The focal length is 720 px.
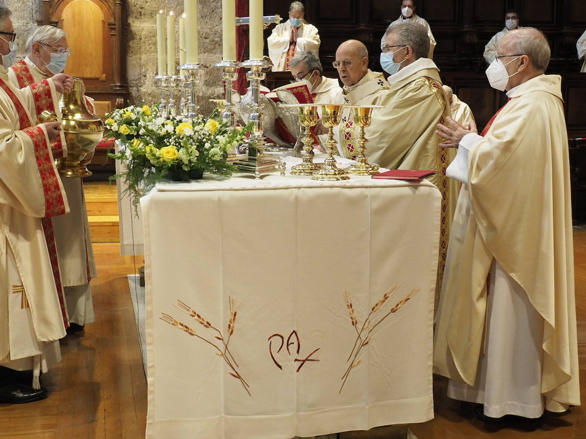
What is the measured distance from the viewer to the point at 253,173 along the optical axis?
2807mm

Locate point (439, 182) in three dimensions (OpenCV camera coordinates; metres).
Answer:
(0.77, -0.19, 3.80)

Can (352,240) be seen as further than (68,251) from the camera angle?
No

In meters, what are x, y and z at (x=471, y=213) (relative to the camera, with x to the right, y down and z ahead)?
(0.77, -0.03, 3.14)

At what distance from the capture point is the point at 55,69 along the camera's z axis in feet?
13.0

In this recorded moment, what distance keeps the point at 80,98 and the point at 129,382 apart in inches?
57.8

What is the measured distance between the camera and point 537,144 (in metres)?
2.94

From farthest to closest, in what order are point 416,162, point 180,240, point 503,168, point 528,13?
point 528,13, point 416,162, point 503,168, point 180,240

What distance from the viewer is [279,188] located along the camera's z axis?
2558mm

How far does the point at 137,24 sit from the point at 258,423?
8.50 metres

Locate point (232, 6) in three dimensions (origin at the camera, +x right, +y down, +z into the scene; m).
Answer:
(-0.23, -0.79, 2.66)

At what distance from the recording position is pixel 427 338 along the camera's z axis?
9.19 feet

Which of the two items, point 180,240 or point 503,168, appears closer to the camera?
point 180,240

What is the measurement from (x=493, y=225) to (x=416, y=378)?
2.31 ft

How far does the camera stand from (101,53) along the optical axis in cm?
974

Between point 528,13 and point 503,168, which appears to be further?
point 528,13

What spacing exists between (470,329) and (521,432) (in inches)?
18.8

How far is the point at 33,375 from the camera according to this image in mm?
3362

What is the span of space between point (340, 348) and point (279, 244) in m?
0.47

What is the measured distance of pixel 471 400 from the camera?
10.5 ft

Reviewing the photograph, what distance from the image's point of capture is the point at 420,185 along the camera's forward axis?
2.70 meters

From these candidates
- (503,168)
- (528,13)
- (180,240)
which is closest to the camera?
(180,240)

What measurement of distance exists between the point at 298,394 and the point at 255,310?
363 millimetres
